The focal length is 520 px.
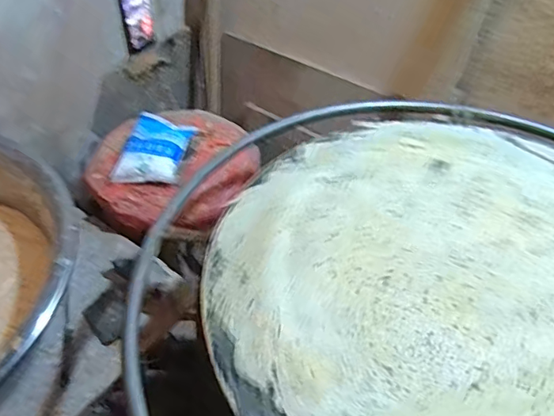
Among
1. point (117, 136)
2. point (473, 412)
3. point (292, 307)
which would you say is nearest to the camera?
point (473, 412)

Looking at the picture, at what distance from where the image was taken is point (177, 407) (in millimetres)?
1258

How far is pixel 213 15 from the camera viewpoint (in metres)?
1.298

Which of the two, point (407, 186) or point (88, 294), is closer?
point (407, 186)

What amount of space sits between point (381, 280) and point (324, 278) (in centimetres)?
6.7

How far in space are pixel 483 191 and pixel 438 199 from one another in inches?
2.60

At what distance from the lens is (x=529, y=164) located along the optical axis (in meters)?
0.780

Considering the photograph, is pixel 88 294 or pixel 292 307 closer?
pixel 292 307

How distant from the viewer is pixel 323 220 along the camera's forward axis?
68.6 centimetres

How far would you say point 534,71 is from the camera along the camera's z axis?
967mm

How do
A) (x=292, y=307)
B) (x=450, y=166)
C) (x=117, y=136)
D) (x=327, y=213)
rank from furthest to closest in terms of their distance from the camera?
(x=117, y=136), (x=450, y=166), (x=327, y=213), (x=292, y=307)

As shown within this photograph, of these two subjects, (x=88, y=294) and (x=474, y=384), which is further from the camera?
(x=88, y=294)

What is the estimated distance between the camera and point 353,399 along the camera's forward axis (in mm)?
510

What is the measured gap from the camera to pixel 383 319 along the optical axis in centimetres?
57.9

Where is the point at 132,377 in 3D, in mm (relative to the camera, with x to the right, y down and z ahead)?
(-150, 176, 528)

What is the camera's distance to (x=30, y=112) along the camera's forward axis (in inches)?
39.70

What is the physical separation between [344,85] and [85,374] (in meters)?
0.850

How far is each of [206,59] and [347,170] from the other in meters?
0.748

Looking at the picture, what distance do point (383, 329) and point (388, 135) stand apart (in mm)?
350

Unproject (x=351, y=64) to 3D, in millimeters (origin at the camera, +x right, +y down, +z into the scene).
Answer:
(168, -324, 1210)

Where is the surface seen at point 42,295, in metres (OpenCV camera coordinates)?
(-0.294, 0.110, 0.632)

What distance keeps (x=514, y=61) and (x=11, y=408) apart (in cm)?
100.8

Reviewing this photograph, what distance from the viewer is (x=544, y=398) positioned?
490 mm
